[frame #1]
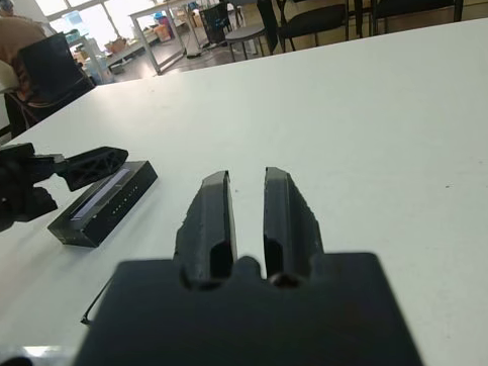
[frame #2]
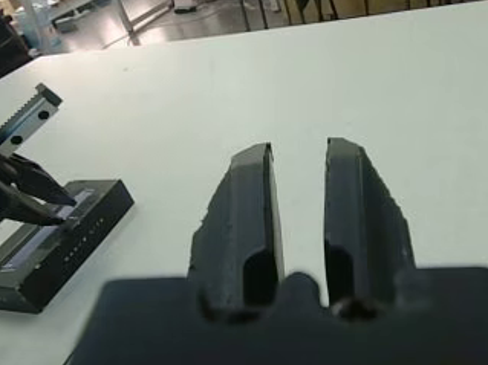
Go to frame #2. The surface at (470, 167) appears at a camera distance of 12.3 inches.
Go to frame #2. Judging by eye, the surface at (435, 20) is 22.5 inches from the camera.
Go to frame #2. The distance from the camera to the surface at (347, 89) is 18.9 inches.
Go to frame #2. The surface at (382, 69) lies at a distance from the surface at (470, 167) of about 8.5 inches.
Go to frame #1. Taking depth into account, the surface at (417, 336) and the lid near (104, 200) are 12.0 inches apart.
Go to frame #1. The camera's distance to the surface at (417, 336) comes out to 6.2 inches.
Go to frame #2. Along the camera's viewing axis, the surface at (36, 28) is 133.4 inches out.
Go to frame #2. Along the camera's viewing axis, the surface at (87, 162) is 20.2 inches out.
